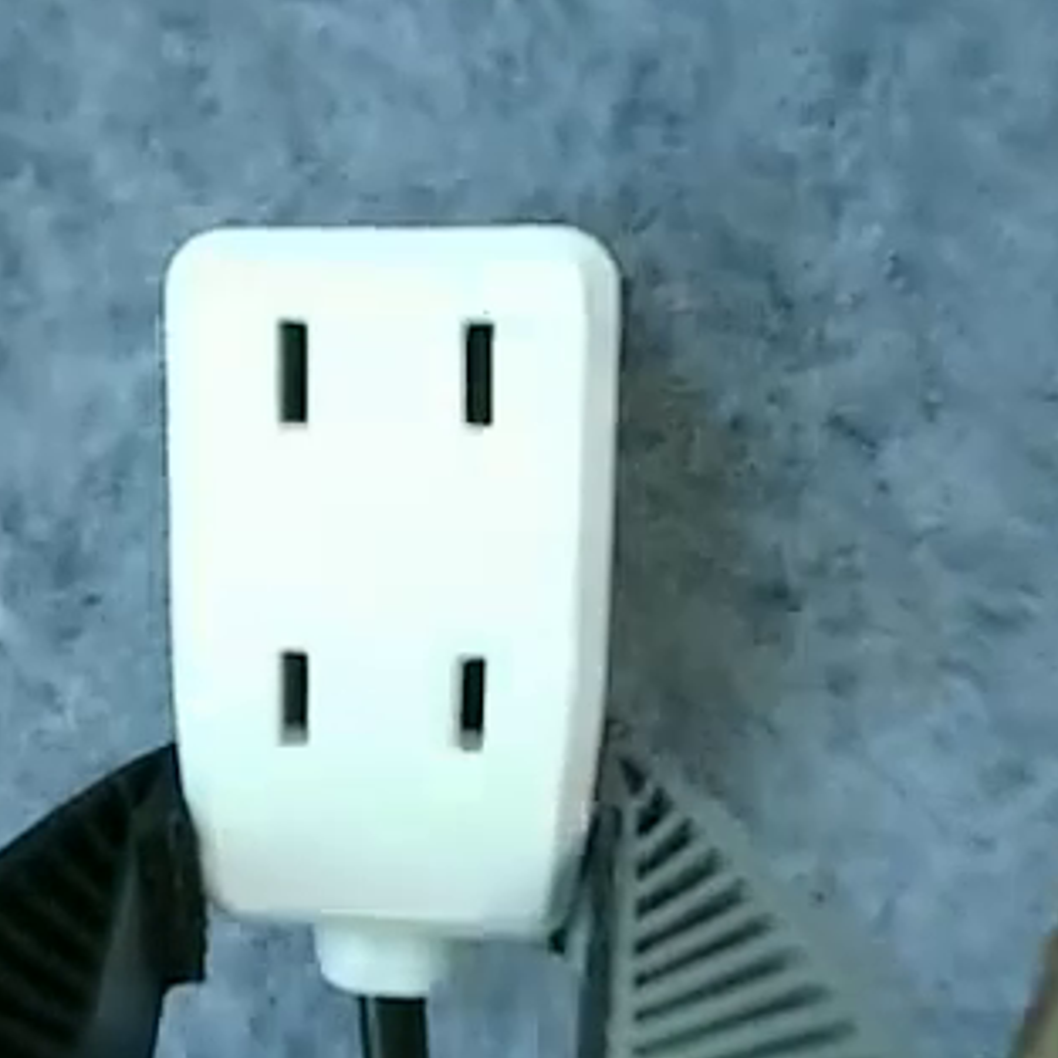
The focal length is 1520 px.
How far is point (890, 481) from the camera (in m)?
0.124
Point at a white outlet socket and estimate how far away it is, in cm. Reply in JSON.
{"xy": [390, 566], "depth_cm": 10.7}
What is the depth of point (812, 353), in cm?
11.9
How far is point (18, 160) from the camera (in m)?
0.112
